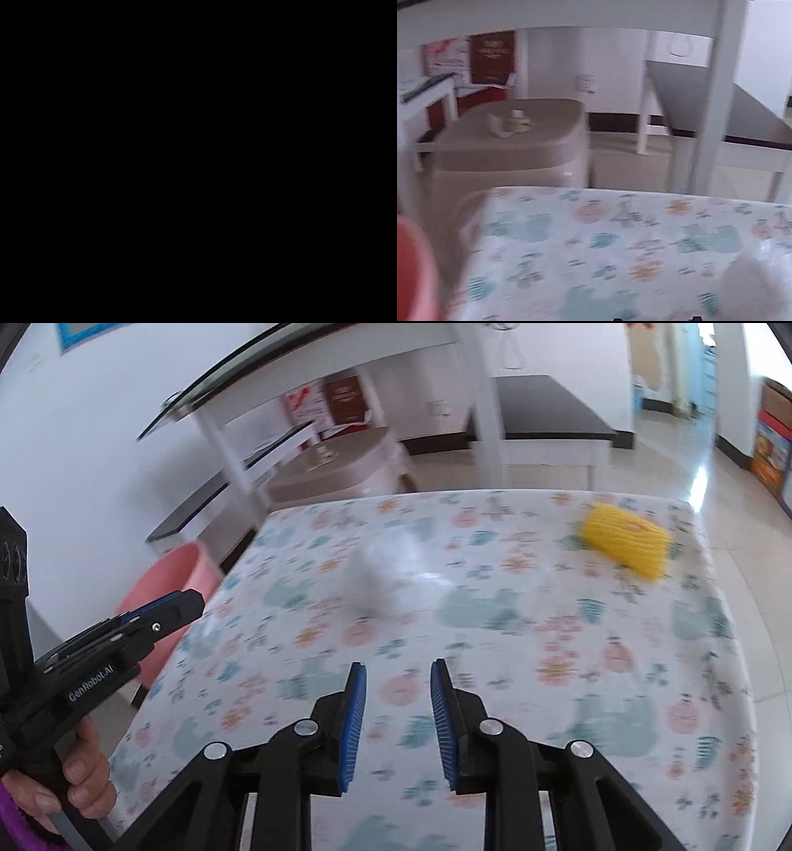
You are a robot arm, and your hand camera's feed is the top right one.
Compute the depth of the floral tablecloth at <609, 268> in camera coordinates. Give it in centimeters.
That's 25.5 centimeters.
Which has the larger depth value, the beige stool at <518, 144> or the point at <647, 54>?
The point at <647, 54> lies farther out.
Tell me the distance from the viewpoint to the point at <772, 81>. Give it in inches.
Maybe 63.9 inches.
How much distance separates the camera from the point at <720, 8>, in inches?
17.8 inches from the camera.
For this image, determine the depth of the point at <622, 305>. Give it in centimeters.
22.0 centimeters.
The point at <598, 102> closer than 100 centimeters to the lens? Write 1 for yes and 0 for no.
0
